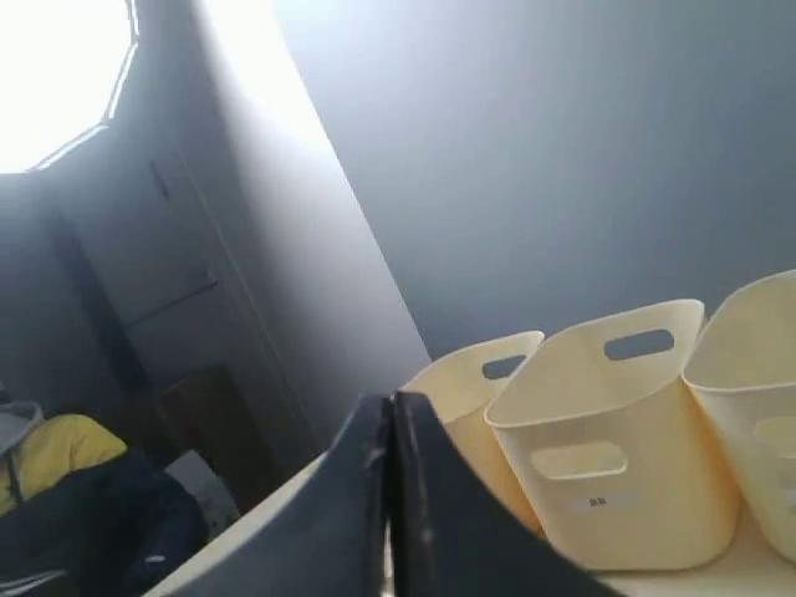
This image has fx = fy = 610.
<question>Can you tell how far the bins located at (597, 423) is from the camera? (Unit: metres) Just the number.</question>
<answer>0.471</answer>
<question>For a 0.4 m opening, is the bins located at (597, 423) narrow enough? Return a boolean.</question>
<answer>True</answer>
